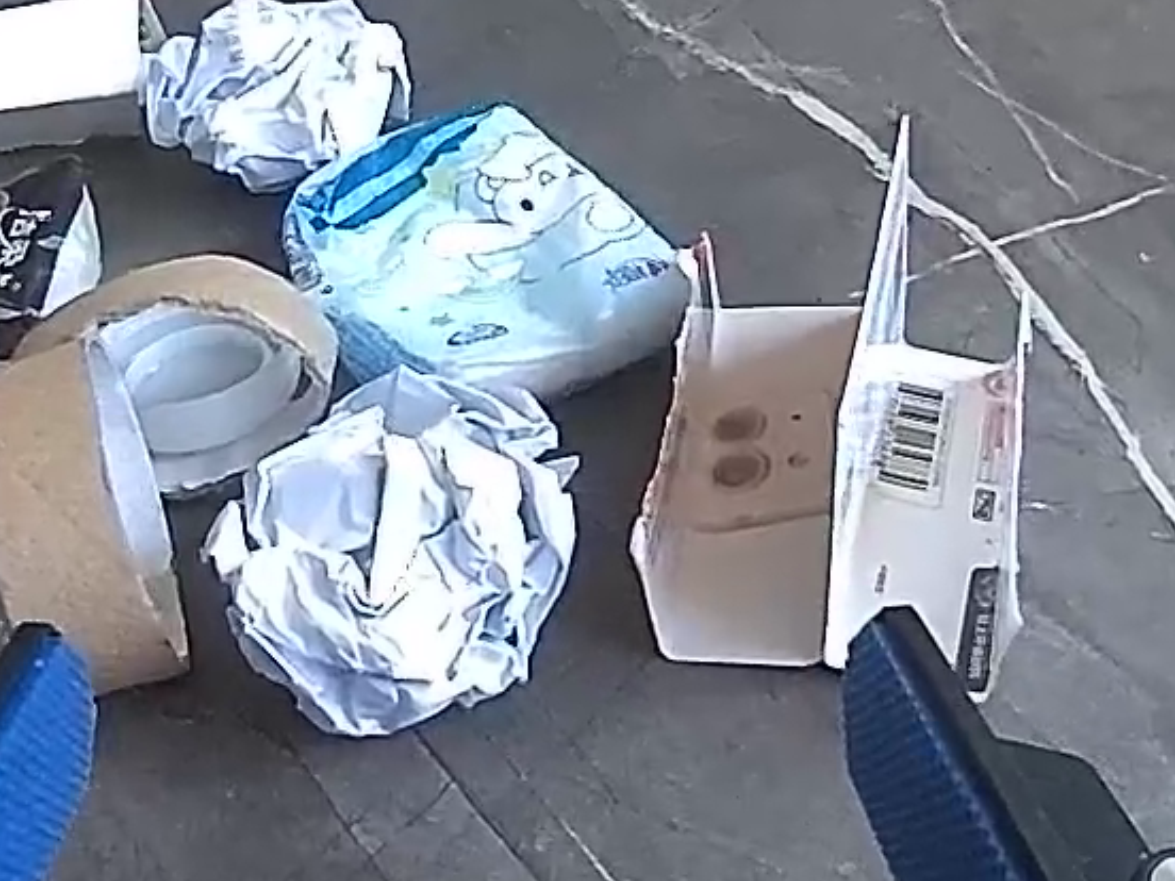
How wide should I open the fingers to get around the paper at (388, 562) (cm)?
5.4 cm

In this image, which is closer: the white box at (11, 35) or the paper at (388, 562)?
the paper

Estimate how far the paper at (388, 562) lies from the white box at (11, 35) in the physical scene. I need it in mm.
186 mm

